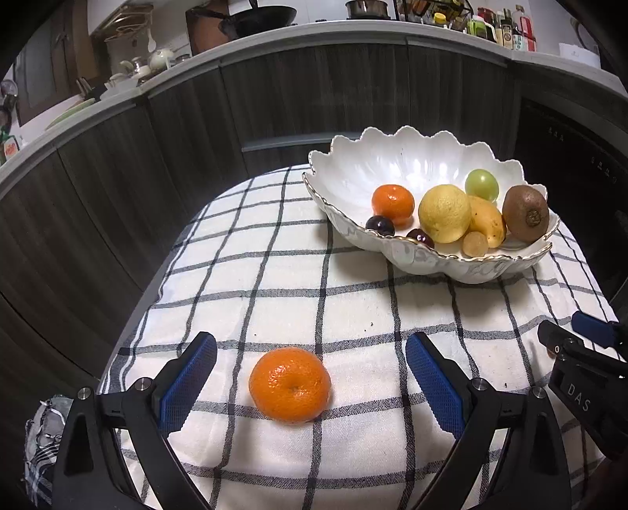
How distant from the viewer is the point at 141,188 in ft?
2.40

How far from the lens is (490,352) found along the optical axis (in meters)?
0.14

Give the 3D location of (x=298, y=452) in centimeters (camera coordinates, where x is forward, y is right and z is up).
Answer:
(11.5, -0.8, -11.4)

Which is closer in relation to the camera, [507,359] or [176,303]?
[507,359]

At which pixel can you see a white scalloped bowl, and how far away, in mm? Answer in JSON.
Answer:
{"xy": [353, 172], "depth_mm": 297}

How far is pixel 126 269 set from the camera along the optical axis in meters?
0.70

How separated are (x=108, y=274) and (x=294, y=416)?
0.85 m

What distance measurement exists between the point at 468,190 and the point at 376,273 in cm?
17.1

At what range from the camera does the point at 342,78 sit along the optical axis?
56.0 centimetres

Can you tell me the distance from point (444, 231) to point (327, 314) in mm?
127

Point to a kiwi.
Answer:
(525,213)

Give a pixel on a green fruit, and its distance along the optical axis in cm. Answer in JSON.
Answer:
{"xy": [481, 184], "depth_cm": 22.5}

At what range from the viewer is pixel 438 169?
0.30 meters

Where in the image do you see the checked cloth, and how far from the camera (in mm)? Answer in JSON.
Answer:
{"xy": [353, 306], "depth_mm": 191}

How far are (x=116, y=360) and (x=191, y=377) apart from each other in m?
0.18

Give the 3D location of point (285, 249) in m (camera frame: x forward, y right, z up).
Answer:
(0.251, -0.026, 0.017)

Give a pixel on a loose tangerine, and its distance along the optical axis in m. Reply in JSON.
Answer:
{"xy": [289, 385], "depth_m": 0.117}

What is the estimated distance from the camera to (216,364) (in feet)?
0.54

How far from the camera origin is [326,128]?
695 mm

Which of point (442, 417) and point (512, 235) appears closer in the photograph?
point (442, 417)

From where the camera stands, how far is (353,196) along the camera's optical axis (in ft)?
0.92

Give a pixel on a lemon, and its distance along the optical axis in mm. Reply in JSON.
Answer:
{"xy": [444, 213], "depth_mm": 182}

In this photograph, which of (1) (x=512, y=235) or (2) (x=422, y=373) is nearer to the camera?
(2) (x=422, y=373)
